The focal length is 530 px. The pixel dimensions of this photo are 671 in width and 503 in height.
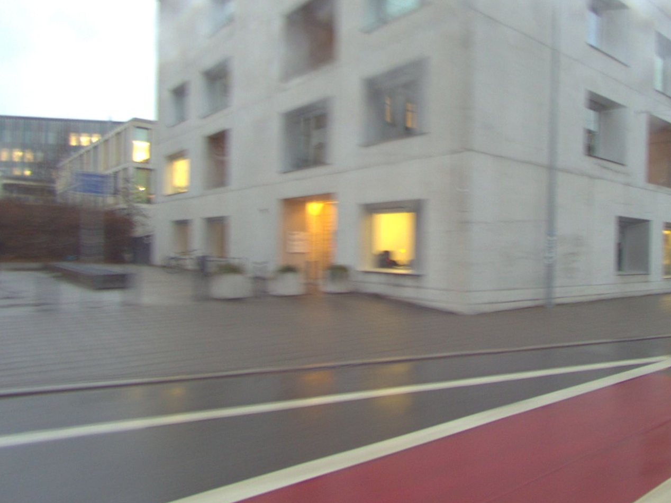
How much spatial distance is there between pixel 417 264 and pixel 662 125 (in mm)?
13557

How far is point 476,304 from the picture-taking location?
1244 centimetres

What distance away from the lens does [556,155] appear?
14239mm

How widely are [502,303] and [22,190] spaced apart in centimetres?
2402

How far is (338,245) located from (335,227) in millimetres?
571

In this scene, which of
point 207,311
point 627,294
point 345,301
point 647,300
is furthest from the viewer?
point 627,294

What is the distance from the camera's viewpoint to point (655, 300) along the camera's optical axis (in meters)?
15.6

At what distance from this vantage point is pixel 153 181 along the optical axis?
104 feet

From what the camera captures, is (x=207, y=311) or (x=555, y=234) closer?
(x=207, y=311)

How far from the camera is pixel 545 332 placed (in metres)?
10.2

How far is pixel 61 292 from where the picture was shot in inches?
606

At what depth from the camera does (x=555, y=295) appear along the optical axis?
14.4 meters

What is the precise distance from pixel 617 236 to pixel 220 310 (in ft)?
42.4

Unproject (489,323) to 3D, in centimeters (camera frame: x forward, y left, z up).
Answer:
(1093, -330, -148)

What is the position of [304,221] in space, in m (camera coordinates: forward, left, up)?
(20.30, 1.16, 1.09)

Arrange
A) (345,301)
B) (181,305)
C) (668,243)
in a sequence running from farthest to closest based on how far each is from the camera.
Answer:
(668,243), (345,301), (181,305)

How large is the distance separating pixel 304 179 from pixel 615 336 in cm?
1136

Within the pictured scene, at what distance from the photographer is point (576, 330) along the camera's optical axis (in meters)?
10.5

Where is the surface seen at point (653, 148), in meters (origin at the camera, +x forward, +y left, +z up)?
(21.16, -13.58, 4.26)

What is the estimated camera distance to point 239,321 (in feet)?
33.7

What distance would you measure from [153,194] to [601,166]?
969 inches

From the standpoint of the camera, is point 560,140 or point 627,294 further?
point 627,294

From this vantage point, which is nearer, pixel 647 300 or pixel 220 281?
pixel 220 281
